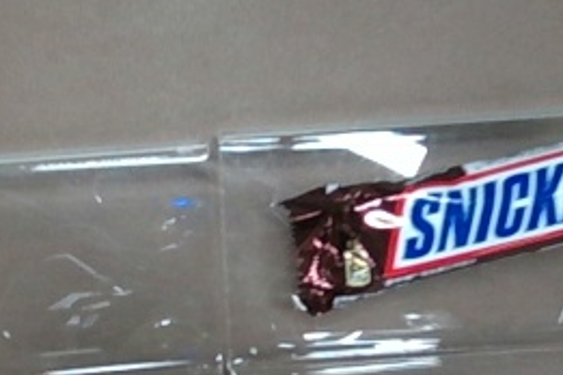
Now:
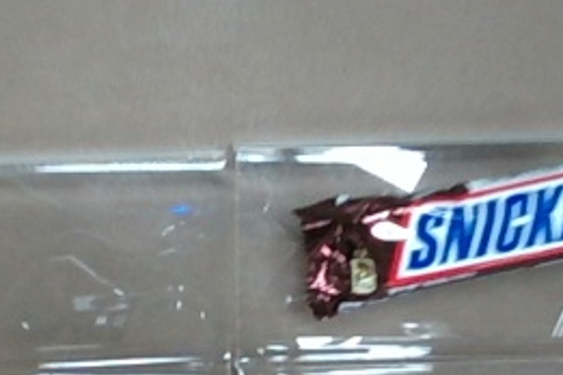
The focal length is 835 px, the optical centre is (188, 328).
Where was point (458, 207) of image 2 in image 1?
[454, 192]
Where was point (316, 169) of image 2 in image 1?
[304, 157]
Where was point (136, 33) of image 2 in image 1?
[111, 23]
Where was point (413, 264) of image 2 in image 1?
[409, 253]
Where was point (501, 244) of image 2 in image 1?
[501, 228]
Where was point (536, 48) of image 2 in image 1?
[531, 21]
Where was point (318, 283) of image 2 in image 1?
[310, 277]
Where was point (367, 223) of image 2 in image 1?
[359, 211]
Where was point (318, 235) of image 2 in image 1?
[308, 227]
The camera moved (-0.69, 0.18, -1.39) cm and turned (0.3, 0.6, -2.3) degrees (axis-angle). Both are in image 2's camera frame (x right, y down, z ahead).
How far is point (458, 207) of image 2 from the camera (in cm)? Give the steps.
In image 1: (454, 192)
Lens distortion: small
With the camera's turn undone = (454, 192) rotated by (-0.3, -0.6, 2.3) degrees = (449, 207)
Disparity in x = 449 - 458 = -9 px, too small to triangulate
Depth ≈ 27.3 cm
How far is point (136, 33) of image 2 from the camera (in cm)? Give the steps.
In image 1: (111, 23)
Lens distortion: small
With the camera's turn undone = (111, 23) rotated by (-0.3, -0.6, 2.3) degrees = (115, 25)
Disparity in x = 115 - 136 = -21 px
Pixels from centre = 115 - 188 = -73 px
Depth = (focal length × move right - pixels from centre × move ahead) / disparity = (835 × (-0.69) - (-73) × (-1.39)) / (-21) = (-576.15 - 101.47) / (-21) = -677.62 / (-21) = 32.3 cm
